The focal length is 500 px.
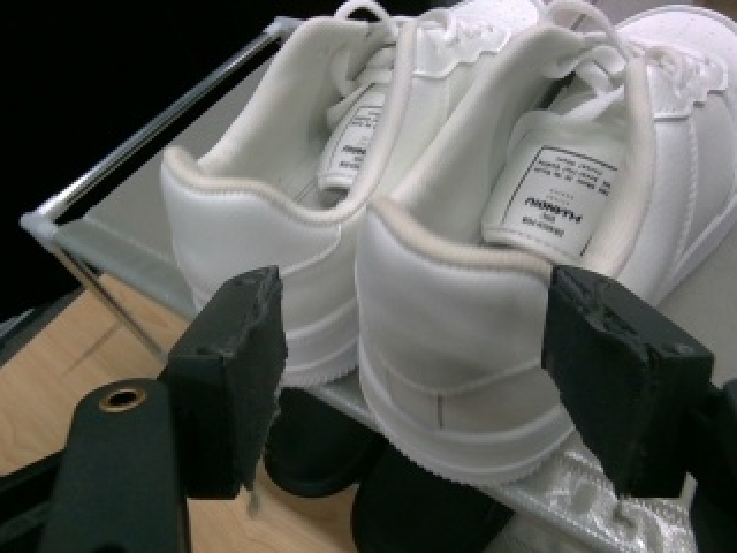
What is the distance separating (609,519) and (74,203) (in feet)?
1.146

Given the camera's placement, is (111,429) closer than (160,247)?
Yes

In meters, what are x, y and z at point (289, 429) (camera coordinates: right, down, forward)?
(-0.059, 0.115, 0.375)

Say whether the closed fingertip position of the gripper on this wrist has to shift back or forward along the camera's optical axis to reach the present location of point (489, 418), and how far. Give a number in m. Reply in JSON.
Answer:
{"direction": "forward", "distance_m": 0.049}

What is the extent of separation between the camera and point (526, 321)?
0.132m

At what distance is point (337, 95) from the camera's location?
0.236 metres

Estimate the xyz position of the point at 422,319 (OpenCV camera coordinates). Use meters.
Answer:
(0.015, 0.012, 0.140)

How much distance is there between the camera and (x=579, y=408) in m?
0.084

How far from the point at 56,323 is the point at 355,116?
1.500ft

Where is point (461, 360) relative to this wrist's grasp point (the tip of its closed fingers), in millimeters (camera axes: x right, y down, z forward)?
(17, 18, 35)

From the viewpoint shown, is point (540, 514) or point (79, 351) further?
point (79, 351)

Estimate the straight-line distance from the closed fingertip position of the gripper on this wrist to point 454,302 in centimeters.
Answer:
2.5

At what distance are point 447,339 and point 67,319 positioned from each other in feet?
1.699

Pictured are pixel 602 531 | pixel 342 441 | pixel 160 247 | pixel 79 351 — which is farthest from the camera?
pixel 79 351

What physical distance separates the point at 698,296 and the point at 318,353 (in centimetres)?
17.2

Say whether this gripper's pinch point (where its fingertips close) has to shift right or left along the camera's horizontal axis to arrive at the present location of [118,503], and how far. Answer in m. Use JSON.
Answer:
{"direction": "left", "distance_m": 0.037}

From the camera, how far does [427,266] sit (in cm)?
13.0

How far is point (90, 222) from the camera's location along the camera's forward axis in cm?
31.6

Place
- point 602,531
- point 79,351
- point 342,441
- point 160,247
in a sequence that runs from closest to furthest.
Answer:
point 602,531
point 160,247
point 342,441
point 79,351

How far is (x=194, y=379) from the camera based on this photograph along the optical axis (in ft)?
0.231

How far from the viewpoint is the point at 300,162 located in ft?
0.774

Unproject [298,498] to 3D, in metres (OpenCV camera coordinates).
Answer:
(-0.053, 0.168, 0.379)

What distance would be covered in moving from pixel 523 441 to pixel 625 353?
0.105m

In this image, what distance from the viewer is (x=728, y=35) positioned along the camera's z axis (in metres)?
0.223

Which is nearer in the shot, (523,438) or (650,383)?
(650,383)

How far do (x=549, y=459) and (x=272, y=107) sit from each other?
0.176 m

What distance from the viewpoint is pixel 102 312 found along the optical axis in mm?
528
